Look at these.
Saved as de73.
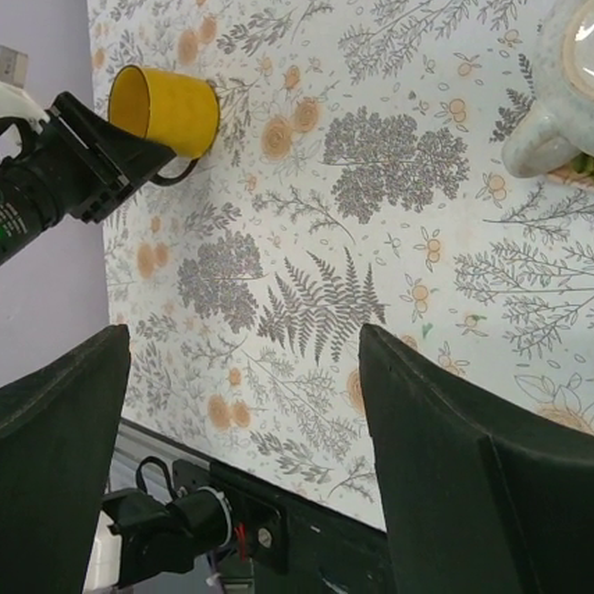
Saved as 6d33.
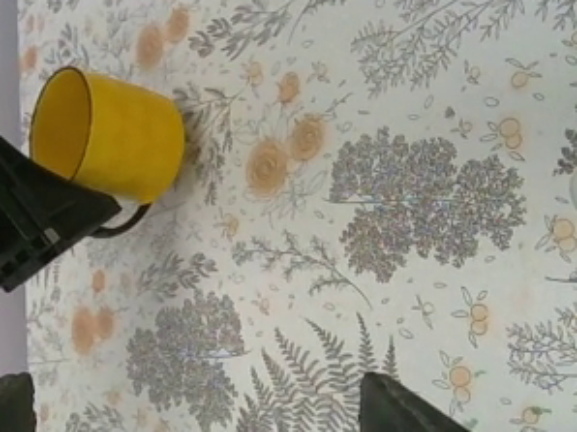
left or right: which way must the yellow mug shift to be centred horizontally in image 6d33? right
